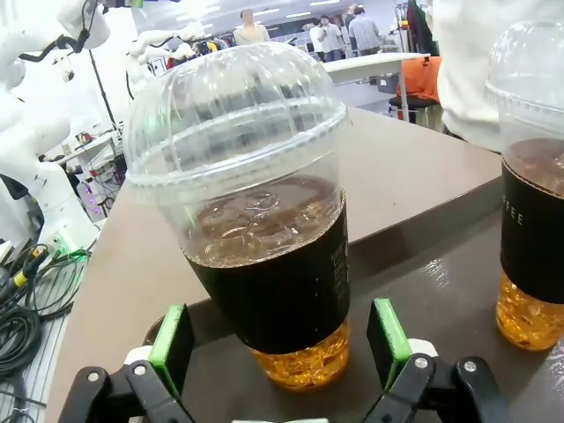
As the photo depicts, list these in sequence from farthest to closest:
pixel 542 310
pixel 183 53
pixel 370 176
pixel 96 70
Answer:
pixel 183 53 → pixel 96 70 → pixel 370 176 → pixel 542 310

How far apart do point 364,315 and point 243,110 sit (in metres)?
0.177

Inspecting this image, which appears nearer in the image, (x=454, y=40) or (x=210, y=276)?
(x=210, y=276)

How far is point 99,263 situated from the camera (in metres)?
0.384

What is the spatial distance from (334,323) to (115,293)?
27.4 centimetres

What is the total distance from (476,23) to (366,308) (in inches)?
19.28

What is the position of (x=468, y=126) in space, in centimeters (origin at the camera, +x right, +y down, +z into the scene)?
(33.9, -17.0, 49.9)

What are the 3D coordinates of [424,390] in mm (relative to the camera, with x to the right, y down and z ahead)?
(39, 47, 73)

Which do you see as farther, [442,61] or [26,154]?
[26,154]

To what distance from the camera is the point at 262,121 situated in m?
0.085

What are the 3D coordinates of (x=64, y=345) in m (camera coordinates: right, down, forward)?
(-0.221, 0.128, 0.252)

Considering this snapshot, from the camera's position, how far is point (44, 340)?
1.550 ft

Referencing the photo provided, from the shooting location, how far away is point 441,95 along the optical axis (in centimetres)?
54.5

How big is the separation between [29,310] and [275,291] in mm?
693

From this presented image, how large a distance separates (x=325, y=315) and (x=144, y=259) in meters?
0.297

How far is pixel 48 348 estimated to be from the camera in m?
0.453

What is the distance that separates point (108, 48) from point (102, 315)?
2838 millimetres

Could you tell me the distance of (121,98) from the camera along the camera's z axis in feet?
7.871

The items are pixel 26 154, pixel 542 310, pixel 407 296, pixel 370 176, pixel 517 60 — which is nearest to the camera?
pixel 517 60

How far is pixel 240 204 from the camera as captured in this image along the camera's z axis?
9.7 centimetres

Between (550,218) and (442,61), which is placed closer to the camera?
(550,218)

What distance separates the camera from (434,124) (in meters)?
2.690

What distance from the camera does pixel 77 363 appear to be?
9.02 inches
